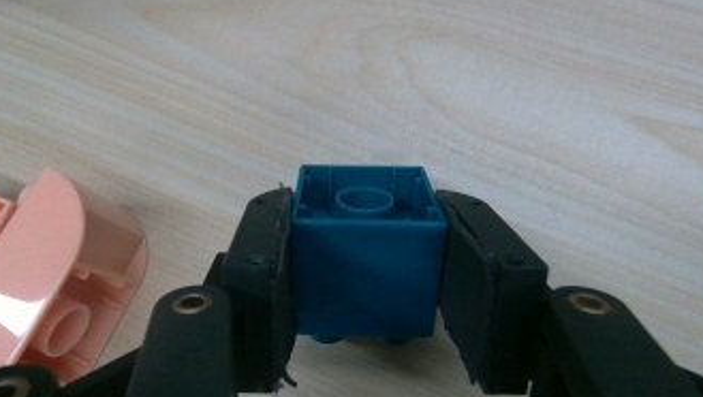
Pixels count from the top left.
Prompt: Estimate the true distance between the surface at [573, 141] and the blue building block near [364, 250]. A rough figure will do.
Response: I'd say 3 in.

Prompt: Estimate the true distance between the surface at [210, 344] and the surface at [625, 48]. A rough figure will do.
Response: I'd say 6 in.

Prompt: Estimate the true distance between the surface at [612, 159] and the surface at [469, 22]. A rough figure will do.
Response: I'd say 2 in.

